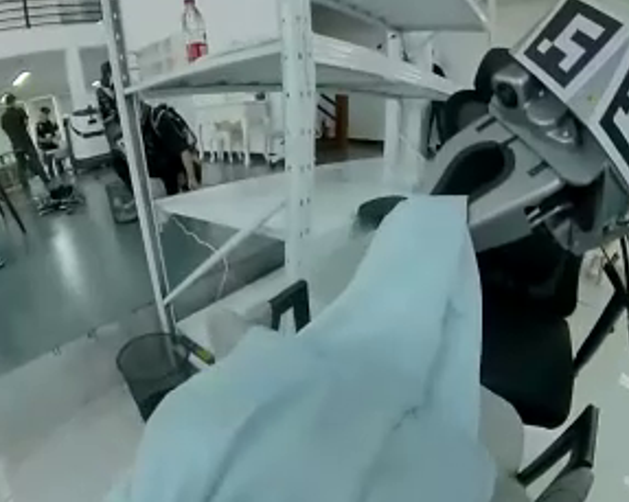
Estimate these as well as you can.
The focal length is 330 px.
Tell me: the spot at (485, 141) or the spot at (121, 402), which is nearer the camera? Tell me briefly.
I'd say the spot at (485, 141).

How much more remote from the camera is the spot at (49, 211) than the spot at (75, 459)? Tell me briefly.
The spot at (49, 211) sits 164.3 centimetres further back.

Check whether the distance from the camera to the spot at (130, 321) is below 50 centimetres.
no

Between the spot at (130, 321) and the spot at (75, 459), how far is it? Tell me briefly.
They're about 51.9 centimetres apart.

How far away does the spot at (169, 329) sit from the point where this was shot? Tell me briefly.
Its depth is about 108.5 centimetres.

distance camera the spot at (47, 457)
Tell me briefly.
It's about 67.6 centimetres away.

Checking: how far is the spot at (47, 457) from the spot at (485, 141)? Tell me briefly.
Straight line: 127.2 centimetres.

